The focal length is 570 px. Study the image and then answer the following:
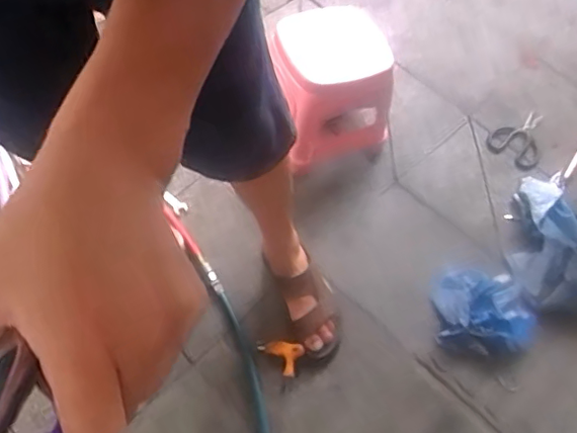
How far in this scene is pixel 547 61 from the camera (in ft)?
5.02

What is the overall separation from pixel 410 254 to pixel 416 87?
51.9 centimetres

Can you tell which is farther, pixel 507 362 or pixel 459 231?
pixel 459 231

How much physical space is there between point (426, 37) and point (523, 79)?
0.951 feet

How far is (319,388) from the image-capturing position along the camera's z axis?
1.02m

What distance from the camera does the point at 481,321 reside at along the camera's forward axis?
1067 millimetres

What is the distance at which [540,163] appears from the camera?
1.35 metres

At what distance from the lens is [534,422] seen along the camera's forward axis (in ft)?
3.26

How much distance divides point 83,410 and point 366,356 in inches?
35.54

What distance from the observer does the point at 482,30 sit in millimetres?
1504

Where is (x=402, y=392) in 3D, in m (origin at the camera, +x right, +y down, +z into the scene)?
(0.208, 0.321, 1.035)

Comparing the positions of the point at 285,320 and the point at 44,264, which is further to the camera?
the point at 285,320

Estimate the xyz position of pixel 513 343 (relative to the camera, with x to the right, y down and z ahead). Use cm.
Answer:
(41.7, 23.5, 105.0)

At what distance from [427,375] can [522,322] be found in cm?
22.6

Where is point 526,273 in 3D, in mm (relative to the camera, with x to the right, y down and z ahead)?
(508, 122, 1208)

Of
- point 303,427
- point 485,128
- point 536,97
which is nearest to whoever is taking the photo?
point 303,427

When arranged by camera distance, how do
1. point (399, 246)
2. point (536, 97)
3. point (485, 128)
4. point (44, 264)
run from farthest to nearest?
point (536, 97) > point (485, 128) > point (399, 246) > point (44, 264)

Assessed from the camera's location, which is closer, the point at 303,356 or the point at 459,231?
the point at 303,356

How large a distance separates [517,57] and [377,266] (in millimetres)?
823

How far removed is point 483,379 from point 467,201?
1.427ft

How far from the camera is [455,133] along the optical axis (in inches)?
54.23

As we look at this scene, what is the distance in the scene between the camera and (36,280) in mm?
224

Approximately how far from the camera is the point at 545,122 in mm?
1451
